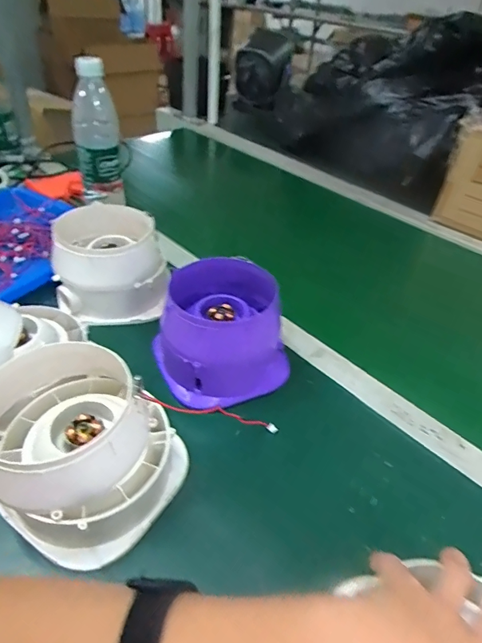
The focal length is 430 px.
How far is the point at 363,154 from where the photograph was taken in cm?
85.5

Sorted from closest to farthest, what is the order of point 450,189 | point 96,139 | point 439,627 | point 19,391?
1. point 439,627
2. point 19,391
3. point 96,139
4. point 450,189

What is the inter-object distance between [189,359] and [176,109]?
0.987 meters

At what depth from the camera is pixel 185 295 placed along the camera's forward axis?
1.525 feet

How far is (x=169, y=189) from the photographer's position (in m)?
1.196

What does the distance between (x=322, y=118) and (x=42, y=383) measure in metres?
0.813

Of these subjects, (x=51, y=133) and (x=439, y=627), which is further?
(x=51, y=133)

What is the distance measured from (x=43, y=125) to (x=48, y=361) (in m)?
0.964

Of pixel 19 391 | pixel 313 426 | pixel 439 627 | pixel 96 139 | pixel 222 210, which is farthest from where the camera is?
pixel 222 210

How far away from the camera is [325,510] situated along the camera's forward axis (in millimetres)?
369

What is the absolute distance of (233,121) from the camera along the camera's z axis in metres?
1.282

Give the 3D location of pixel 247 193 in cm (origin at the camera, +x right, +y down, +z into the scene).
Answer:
(1.7, -35.1, 118.2)

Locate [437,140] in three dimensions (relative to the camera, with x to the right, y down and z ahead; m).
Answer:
(0.329, -0.304, 0.719)

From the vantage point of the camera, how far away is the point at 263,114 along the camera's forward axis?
132.6cm

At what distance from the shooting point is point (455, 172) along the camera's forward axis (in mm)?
721

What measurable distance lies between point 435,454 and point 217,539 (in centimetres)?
22.5

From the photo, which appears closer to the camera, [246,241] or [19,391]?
[19,391]

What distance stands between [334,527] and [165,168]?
108.6cm

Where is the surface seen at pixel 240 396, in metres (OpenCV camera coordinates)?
(0.000, 0.078, 0.449)

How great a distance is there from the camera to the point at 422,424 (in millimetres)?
442

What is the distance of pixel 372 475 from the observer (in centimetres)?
39.4

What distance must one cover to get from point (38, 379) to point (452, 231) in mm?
715

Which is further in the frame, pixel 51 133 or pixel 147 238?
pixel 51 133
